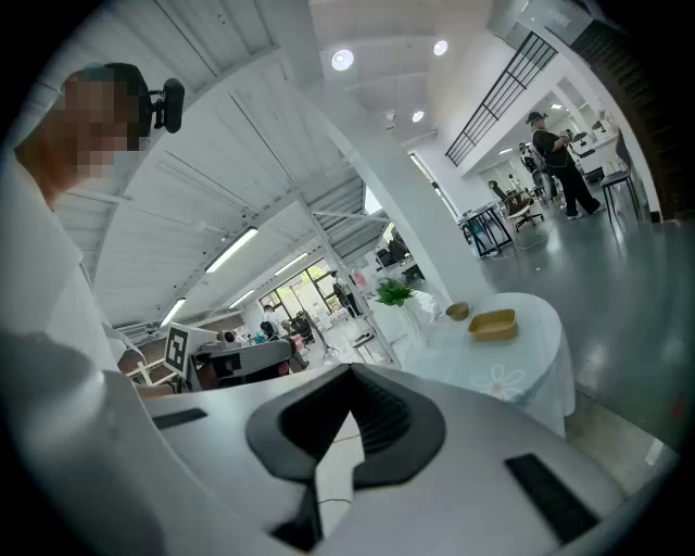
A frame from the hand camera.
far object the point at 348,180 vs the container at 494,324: the point at 348,180
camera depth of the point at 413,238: 3 feet
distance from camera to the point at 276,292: 15 feet
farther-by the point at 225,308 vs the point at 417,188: 11 feet
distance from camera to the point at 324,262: 15 feet
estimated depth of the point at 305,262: 15 feet
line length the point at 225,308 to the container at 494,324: 19 feet
